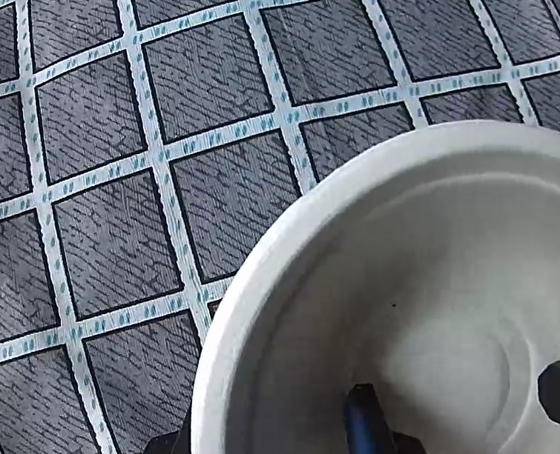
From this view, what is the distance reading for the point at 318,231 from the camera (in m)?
0.08

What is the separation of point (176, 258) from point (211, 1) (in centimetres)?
7.9

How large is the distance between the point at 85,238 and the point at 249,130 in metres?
0.05

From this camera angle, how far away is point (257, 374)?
0.296 ft

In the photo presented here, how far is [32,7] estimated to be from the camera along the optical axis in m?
0.13

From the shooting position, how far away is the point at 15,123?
0.398ft

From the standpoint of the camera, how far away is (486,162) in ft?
0.28

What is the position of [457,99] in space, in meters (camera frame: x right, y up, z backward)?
(0.053, 0.040, -0.127)

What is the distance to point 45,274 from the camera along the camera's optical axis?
117 millimetres

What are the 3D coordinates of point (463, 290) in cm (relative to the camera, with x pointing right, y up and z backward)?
(4.7, -1.6, -11.1)

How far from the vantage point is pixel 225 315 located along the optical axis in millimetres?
81

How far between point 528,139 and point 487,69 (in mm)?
62

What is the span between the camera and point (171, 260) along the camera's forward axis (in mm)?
119

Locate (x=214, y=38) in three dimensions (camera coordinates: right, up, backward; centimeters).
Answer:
(-1.9, 5.6, -12.6)

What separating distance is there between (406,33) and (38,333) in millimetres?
141

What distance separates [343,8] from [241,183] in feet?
0.21

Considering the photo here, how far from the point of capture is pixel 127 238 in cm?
11.9

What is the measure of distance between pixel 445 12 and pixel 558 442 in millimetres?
138
